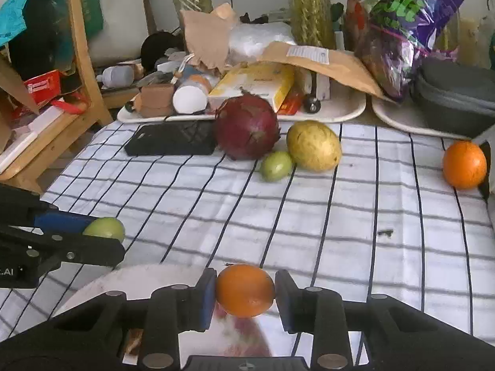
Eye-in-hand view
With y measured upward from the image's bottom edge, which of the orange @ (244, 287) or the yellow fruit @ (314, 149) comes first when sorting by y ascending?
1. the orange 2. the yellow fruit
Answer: 1
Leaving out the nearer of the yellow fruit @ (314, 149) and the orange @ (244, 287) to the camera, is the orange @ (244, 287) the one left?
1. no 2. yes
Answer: 1
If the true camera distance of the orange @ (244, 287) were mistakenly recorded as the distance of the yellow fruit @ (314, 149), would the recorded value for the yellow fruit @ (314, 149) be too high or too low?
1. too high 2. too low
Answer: 2
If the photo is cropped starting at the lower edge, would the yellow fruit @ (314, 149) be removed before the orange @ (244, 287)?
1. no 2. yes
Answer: 1
